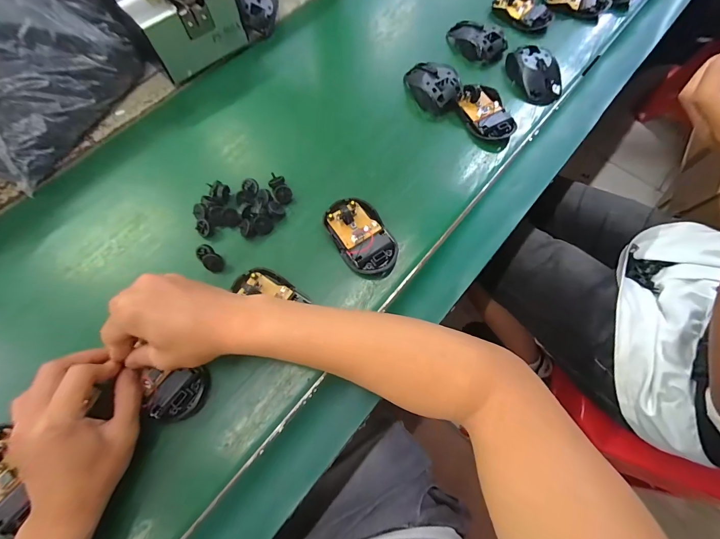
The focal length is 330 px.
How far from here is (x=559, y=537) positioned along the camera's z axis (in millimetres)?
182

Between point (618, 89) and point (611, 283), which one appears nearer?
point (618, 89)

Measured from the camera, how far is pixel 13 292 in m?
0.384

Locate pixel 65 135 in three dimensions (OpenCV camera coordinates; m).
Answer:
(-0.358, -0.163, 0.407)

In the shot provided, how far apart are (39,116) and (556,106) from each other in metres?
0.636

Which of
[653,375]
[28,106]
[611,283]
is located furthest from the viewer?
[611,283]

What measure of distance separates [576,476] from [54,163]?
598mm

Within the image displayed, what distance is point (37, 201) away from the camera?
0.399 metres

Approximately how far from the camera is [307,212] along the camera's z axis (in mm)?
391

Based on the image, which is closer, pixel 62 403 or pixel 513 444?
pixel 513 444

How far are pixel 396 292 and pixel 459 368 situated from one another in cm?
12.0

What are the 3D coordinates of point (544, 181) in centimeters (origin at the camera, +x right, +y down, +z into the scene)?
(22.3, -10.6, 40.0)

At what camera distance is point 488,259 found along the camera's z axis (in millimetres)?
363

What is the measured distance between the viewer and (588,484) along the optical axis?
0.644 feet

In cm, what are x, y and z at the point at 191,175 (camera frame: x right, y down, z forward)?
(-20.2, -11.3, 40.1)

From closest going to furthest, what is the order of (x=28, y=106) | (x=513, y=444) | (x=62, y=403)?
(x=513, y=444)
(x=62, y=403)
(x=28, y=106)

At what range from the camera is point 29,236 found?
38.8 cm

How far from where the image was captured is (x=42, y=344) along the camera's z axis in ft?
1.344

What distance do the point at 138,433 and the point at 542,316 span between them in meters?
0.548

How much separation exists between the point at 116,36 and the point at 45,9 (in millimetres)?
67

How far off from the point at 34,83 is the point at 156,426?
412 mm

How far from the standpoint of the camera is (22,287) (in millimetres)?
388

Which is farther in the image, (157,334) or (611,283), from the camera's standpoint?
(611,283)
